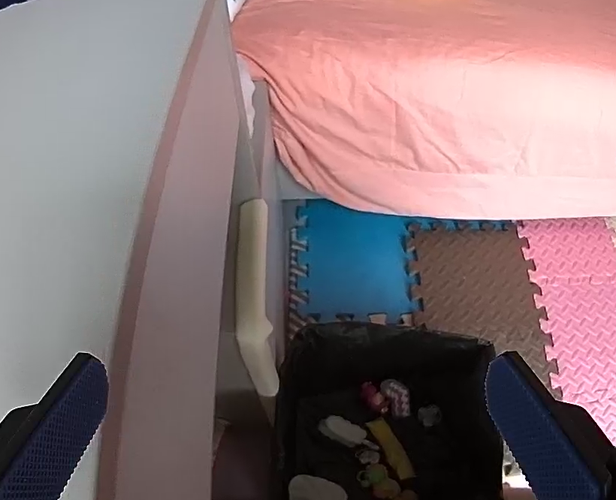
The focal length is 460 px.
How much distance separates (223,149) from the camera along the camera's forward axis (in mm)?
379

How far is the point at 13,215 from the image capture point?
18.7 centimetres

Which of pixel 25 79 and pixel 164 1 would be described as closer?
pixel 25 79

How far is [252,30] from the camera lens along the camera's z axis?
77.1cm

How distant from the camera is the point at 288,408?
716mm

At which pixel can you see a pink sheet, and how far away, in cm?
(448,61), 74.3 cm

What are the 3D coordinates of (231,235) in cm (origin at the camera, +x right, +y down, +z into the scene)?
(-9.5, -1.8, 57.0)

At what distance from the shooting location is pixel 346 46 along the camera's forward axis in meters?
0.751

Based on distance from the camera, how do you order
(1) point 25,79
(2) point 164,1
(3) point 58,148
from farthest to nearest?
1. (2) point 164,1
2. (1) point 25,79
3. (3) point 58,148

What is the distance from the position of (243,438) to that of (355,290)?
15.78 inches

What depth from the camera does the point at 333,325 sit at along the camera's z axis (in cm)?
71.5

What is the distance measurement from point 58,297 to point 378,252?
936 millimetres

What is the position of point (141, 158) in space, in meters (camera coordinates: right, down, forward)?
(-0.078, -0.043, 0.205)

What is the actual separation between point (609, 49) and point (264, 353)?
2.970 ft

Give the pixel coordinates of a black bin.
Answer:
[478,362]

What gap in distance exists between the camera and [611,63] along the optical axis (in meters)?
0.735

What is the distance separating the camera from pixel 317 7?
82.2 cm

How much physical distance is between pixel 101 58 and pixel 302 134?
605 millimetres

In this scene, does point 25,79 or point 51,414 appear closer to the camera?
point 51,414
